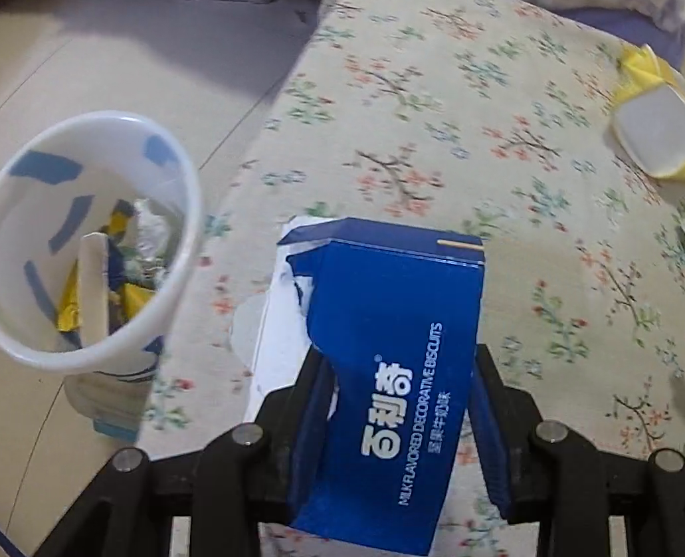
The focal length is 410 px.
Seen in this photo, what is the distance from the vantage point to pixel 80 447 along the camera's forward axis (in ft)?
1.397

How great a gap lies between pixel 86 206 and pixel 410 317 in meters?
0.340

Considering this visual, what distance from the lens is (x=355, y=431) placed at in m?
0.106

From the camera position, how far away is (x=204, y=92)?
0.665m

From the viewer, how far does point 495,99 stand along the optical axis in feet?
0.898

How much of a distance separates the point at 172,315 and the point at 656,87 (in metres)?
0.368

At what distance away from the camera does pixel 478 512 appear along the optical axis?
0.166m

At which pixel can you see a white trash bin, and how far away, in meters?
(81, 241), 0.338 meters

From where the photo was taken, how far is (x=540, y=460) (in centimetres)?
6.9

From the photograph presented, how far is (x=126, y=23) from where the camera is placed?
2.404 ft

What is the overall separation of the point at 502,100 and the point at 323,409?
274mm

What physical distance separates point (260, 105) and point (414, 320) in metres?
0.662

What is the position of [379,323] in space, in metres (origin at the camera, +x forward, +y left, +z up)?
(0.108, -0.010, -0.012)

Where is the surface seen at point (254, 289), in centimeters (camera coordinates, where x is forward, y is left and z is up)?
(20.6, 4.5, -0.6)

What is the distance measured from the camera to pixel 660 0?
27.2 centimetres

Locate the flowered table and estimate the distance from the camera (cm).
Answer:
(414, 101), 26.3 cm

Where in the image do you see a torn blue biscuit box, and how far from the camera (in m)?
[394, 367], 0.106 m

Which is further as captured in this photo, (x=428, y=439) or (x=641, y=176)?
(x=641, y=176)

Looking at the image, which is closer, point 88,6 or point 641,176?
point 641,176

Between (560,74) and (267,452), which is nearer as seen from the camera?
(267,452)
